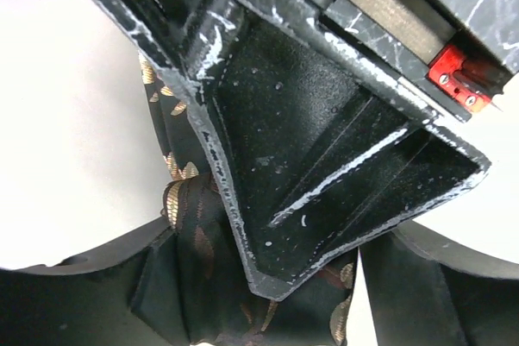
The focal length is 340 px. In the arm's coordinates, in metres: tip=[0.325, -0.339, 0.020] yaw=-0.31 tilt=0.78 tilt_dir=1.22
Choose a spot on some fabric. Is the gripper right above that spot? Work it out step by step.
Fabric: pixel (225, 315)
Where the gripper would land: (282, 197)
Error right in the picture ≈ -0.018 m
Error up in the picture ≈ -0.024 m
Picture right, in the arm's axes = (cos(yaw), sin(yaw)) = (cos(-0.31), sin(-0.31)) = (0.952, -0.305)
Picture up, in the arm's axes = (-sin(yaw), cos(yaw)) = (0.305, 0.952)
Move = error right * picture right + error up * picture up = -0.018 * (0.952, -0.305) + (-0.024) * (0.305, 0.952) = (-0.024, -0.017) m
Goal = tip + move = (0.325, -0.339) + (-0.024, -0.017) = (0.301, -0.356) m
Distance to move = sqrt((-0.024)^2 + (-0.017)^2) = 0.029 m
Lined up (within 0.02 m)? 0.029 >= 0.02, so no
